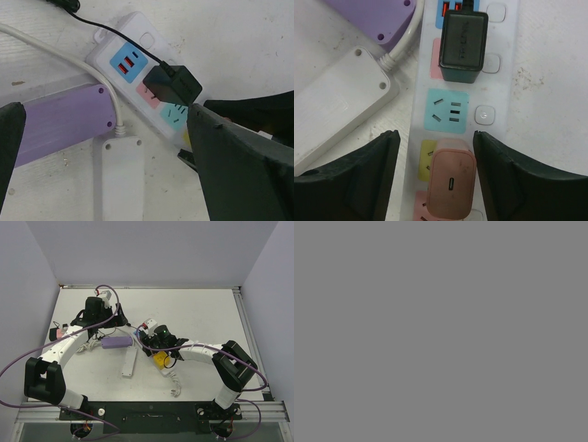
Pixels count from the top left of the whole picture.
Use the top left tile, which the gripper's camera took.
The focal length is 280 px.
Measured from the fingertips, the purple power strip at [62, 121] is 12.3 centimeters away.
